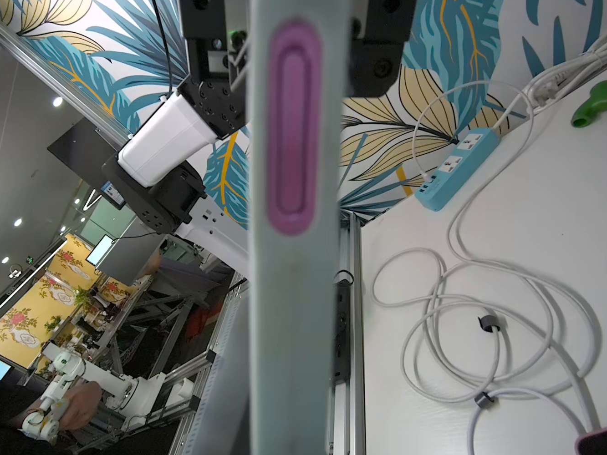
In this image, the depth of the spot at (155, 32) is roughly 24in.
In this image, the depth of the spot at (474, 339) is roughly 16in.
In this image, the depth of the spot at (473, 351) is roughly 16in.
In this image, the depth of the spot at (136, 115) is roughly 28in.
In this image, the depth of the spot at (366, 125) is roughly 26in.
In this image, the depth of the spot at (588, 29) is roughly 21in.
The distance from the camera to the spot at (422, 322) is 18in.
